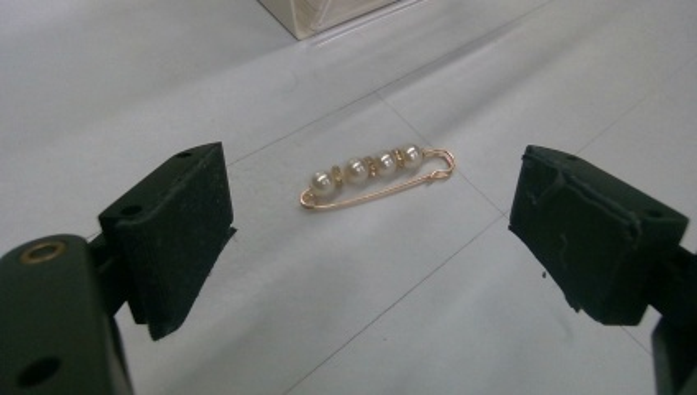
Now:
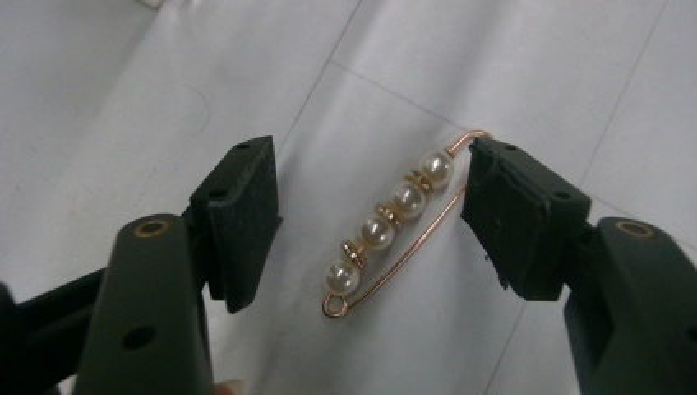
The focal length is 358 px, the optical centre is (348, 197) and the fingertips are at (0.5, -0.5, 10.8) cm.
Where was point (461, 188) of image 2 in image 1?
[426, 176]
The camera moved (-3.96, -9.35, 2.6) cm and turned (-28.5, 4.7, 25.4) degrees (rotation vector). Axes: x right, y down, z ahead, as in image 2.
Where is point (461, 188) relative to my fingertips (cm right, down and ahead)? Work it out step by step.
Match in image 1: (426, 176)
Lens distortion: small
Without the rotation = (426, 176) rotated by (28.5, -4.7, -25.4) degrees = (344, -51)
Shift in y = -51 - 188 = -239 px
Pixels from centre = -51 - 197 = -248 px
Depth = (focal length * move down - pixels from centre * move ahead) / shift = (358 * (-9.35) - (-248) * 2.6) / (-239) = (-3347.3 - (-644.8)) / (-239) = -2702.5 / (-239) = 11.3 cm
Right of the camera = (x - centre x) * depth / focal length = (461 - 348) * 11.3 / 358 = 3.6 cm
Down from the camera = (y - centre y) * depth / focal length = (188 - 197) * 11.3 / 358 = -0.3 cm
Offset = (right, down, depth) - fingertips = (3.6, -0.3, 11.3) - (0.5, -0.5, 10.8) = (3.1, 0.2, 0.5) cm
Between the fingers? maybe
